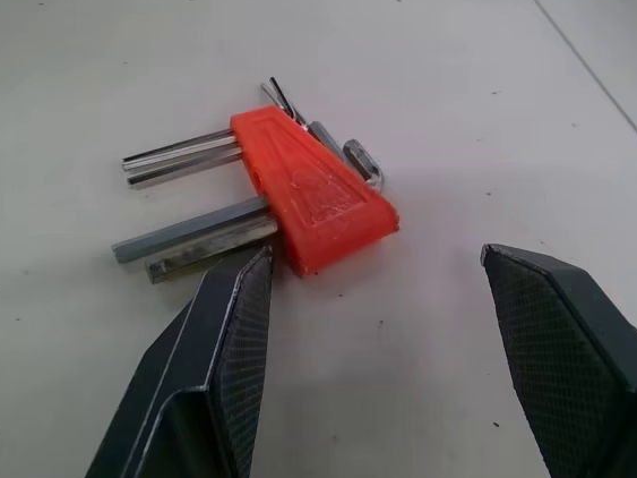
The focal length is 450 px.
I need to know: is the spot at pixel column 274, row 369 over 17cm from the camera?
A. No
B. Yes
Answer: A.
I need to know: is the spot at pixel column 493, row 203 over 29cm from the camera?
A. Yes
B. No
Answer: B.
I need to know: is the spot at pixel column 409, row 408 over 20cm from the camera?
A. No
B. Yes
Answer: A.
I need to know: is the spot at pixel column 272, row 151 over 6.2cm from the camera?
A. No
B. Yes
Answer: B.
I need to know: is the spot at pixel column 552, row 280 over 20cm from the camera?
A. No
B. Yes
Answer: A.
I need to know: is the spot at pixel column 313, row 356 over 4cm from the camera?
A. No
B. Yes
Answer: B.
